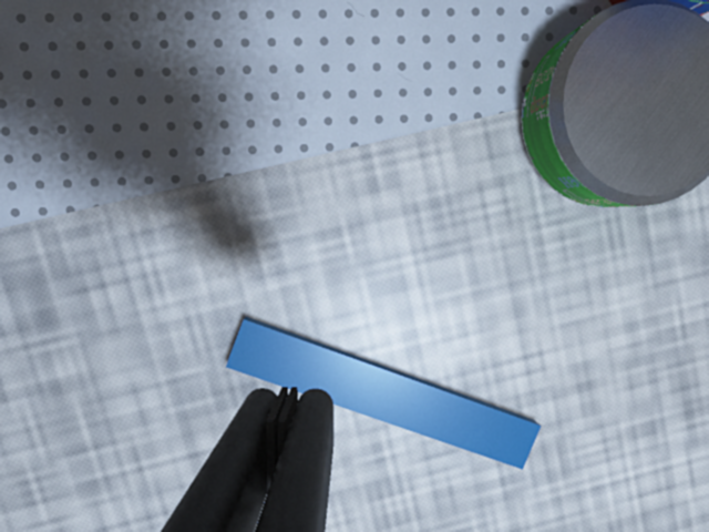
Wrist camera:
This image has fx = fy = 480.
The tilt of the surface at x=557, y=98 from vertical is 46 degrees.
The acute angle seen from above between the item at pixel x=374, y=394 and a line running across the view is 21 degrees.
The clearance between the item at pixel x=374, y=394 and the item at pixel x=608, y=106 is 11 centimetres.
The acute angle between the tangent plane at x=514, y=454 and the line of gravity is 90 degrees.
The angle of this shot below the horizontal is 82 degrees.
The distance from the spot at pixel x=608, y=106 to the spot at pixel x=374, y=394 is 16 centimetres.
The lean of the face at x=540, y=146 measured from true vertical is 0 degrees.
